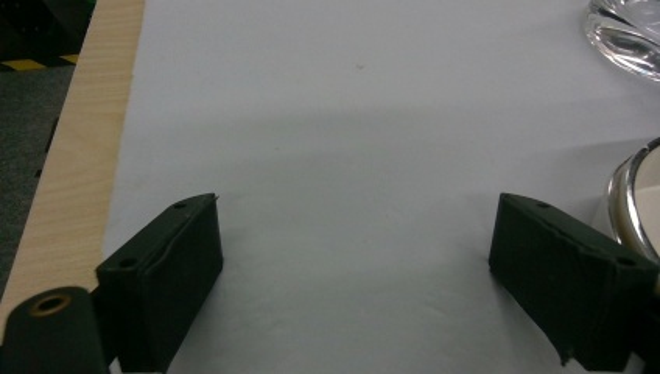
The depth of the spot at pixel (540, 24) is 0.157m.
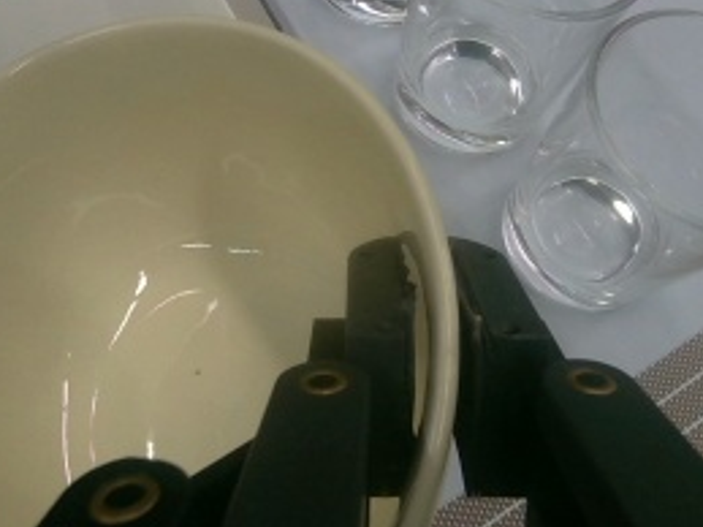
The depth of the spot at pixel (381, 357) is 0.075m.
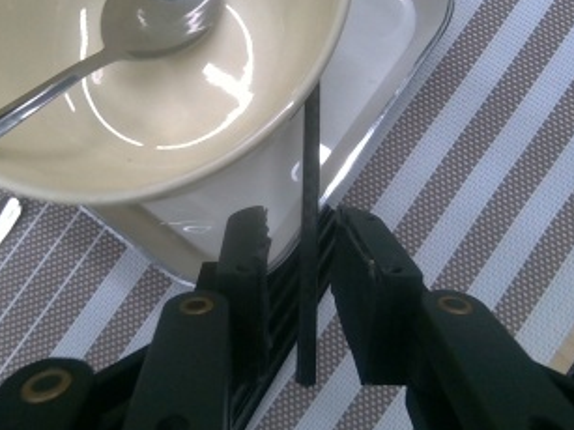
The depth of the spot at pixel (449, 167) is 0.159m.
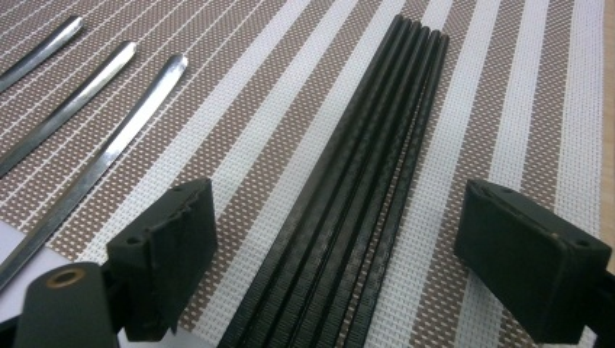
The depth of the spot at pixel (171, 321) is 0.065m.
